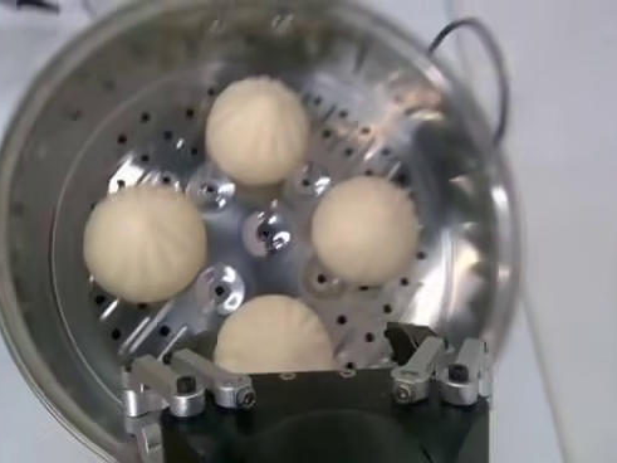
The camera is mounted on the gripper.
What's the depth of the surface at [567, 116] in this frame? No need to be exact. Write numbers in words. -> Fifty-three centimetres.
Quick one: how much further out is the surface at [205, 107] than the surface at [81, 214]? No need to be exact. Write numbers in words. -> Four centimetres.
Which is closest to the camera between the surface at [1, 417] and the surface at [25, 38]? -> The surface at [1, 417].
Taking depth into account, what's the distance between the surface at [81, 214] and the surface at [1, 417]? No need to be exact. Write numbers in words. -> Twenty-three centimetres.
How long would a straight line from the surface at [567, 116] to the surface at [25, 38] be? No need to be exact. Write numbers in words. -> Sixty-five centimetres.
